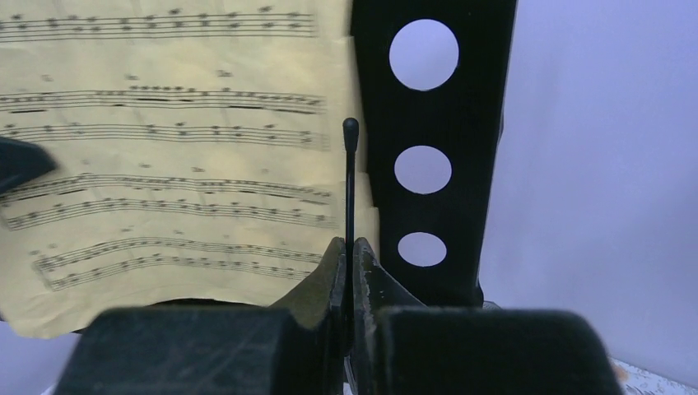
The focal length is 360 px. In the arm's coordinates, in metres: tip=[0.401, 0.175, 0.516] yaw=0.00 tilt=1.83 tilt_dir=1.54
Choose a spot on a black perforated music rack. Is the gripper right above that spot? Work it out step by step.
Black perforated music rack: pixel (470, 123)
Spot straight below the gripper: (350, 245)
Error right in the image: about 0.049 m
Error up in the image: about 0.004 m
Image right, in the arm's axes = (cos(yaw), sin(yaw)) = (cos(0.00), sin(0.00)) = (1.000, 0.000)
Image up, in the arm's axes = (-sin(yaw), cos(yaw)) = (0.000, 1.000)
Move = error right * image right + error up * image up = 0.049 * (1.000, 0.000) + 0.004 * (0.000, 1.000) = (0.049, 0.004) m
Goal = tip + move = (0.401, 0.175) + (0.049, 0.004) = (0.450, 0.179) m
Distance to move = sqrt(0.049^2 + 0.004^2) = 0.049 m
Lined up (within 0.02 m)? 0.049 >= 0.02, so no
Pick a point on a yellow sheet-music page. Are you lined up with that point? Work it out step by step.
Yellow sheet-music page: pixel (165, 164)
Spot straight below the gripper: (350, 245)
Error right in the image: about -0.086 m
Error up in the image: about 0.037 m
Image right, in the arm's axes = (cos(yaw), sin(yaw)) = (cos(0.00), sin(0.00)) = (1.000, 0.000)
Image up, in the arm's axes = (-sin(yaw), cos(yaw)) = (0.000, 1.000)
Move = error right * image right + error up * image up = -0.086 * (1.000, 0.000) + 0.037 * (0.000, 1.000) = (-0.086, 0.037) m
Goal = tip + move = (0.401, 0.175) + (-0.086, 0.037) = (0.315, 0.212) m
Distance to move = sqrt((-0.086)^2 + 0.037^2) = 0.094 m
Lined up (within 0.02 m)? 0.094 >= 0.02, so no
